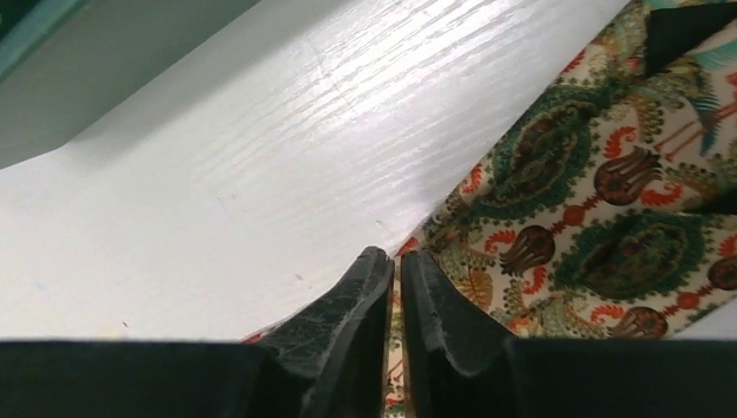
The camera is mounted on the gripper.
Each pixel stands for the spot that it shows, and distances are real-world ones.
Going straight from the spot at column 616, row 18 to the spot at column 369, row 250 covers 0.086 m.
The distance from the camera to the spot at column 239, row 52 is 0.177 m.
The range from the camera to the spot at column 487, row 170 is 0.150 m.
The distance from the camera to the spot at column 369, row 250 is 0.138 m.
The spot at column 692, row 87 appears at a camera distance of 0.115 m.
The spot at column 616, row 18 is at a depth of 0.121 m.
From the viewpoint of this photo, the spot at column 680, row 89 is 0.116 m away.
